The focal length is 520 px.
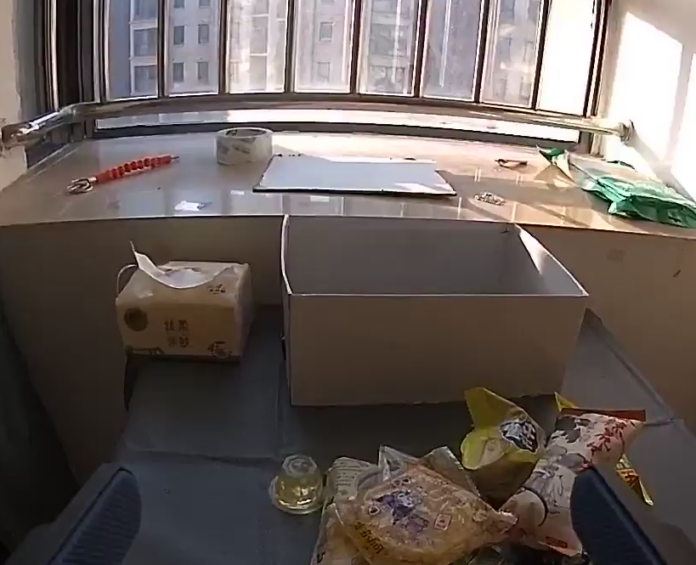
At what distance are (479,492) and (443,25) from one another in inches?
35.23

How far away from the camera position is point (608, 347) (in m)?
0.605

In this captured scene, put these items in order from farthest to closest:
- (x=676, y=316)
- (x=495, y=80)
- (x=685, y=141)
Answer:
(x=495, y=80) > (x=685, y=141) > (x=676, y=316)

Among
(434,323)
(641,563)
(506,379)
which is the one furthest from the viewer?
(506,379)

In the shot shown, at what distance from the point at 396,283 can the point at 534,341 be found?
22.3cm

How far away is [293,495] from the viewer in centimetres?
37.3

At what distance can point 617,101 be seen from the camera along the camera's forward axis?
105.1 centimetres

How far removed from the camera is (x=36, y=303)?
2.056 ft

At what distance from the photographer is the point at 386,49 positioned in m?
0.961

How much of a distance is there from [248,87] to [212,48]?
10.9 centimetres

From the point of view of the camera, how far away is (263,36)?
0.932m

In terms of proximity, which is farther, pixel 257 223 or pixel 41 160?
pixel 41 160

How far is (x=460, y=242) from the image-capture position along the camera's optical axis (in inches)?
25.25

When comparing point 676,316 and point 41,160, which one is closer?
point 676,316

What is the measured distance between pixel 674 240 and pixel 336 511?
64.4 cm

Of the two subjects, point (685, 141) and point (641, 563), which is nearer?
point (641, 563)

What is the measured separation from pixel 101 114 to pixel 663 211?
3.444 feet

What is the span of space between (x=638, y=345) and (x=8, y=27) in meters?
1.179

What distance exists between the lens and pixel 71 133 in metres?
1.026

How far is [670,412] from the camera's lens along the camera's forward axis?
48.6 cm

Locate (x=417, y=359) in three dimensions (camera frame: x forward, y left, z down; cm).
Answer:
(47.1, -6.4, 7.0)

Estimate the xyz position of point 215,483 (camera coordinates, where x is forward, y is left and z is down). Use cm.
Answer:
(38.9, 10.8, 16.0)

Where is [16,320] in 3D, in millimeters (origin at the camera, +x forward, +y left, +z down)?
(635, 473, 47)
